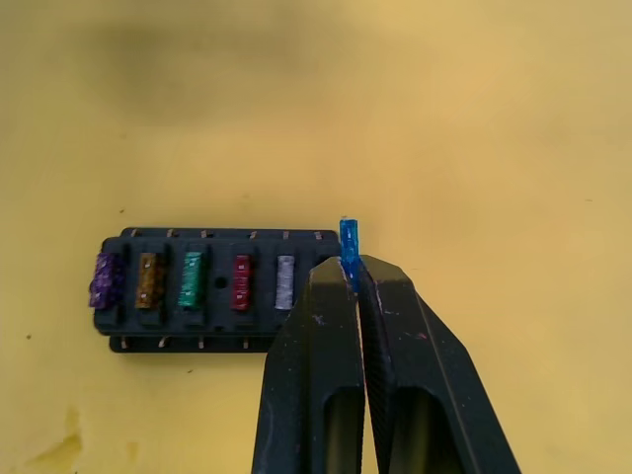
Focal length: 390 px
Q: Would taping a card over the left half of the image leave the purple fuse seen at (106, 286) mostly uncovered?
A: No
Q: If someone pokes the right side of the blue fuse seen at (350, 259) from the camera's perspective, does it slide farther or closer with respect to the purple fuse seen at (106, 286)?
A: Closer
